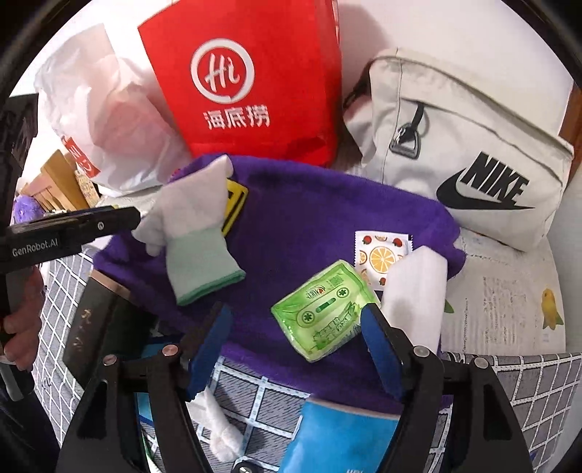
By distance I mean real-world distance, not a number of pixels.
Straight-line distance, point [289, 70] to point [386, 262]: 8.5in.
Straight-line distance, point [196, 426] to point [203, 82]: 14.4in.
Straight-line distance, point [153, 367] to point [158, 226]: 6.2in.
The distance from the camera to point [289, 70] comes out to 6.8in.
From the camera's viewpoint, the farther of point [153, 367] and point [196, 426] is point [196, 426].
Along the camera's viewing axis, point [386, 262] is 8.1in out.
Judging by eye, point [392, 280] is 6.7in from the camera.
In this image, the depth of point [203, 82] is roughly 7.7in.
